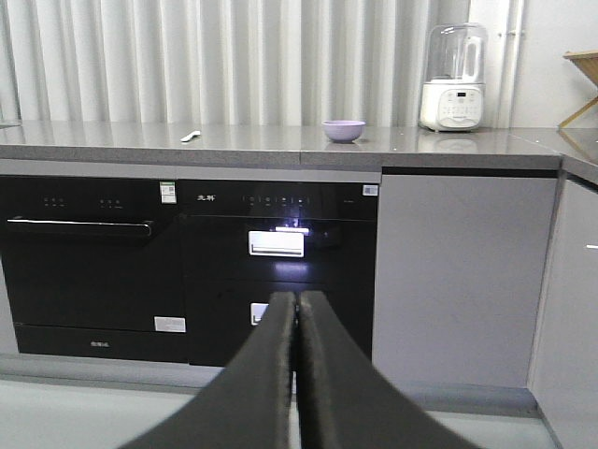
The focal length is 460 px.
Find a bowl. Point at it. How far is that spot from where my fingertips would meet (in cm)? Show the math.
Where the fingertips would meet: pixel (299, 325), depth: about 12.0 cm
Bowl: pixel (343, 131), depth: about 136.0 cm
Forward = object depth - fingertip depth = 136.0 - 12.0 = 124.0 cm
Right of the fingertips: about 13.0 cm
Down from the fingertips: about -25.9 cm
Straight-line distance = sqrt(forward^2 + right^2 + down^2) = sqrt(124.0^2 + 13.0^2 + (-25.9)^2) = 127.3 cm
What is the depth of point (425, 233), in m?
1.297
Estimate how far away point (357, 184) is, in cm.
128.1
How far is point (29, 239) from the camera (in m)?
1.425
